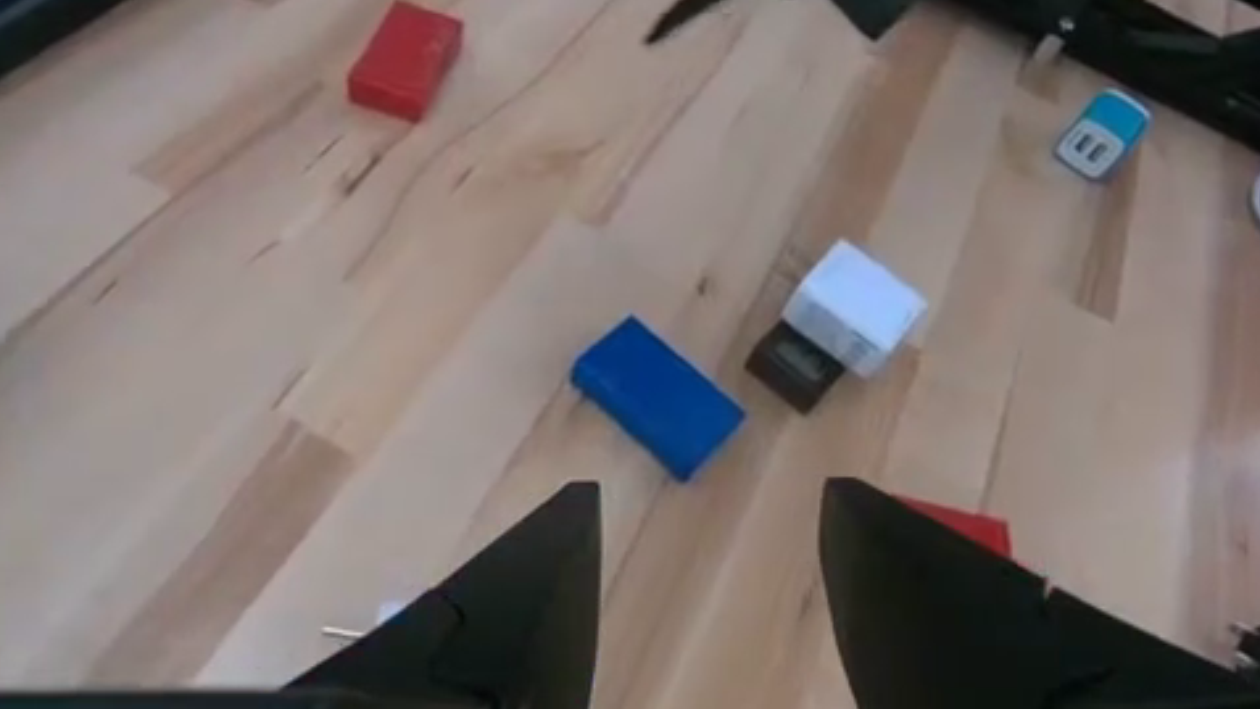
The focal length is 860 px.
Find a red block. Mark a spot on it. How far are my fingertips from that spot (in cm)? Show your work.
Where the fingertips would meet: at (722, 519), depth ≈ 11.0 cm
Red block: at (401, 69), depth ≈ 39.3 cm
Forward = object depth − fingertip depth = 39.3 − 11.0 = 28.3 cm
Right of the fingertips ≈ -12.2 cm
Down from the fingertips ≈ -15.8 cm
Straight-line distance = √(forward² + right² + down²) = √(28.3² + (-12.2)² + (-15.8)²) = 34.6 cm
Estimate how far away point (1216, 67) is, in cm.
53.5
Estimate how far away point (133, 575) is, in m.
0.270
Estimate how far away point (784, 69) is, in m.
0.484
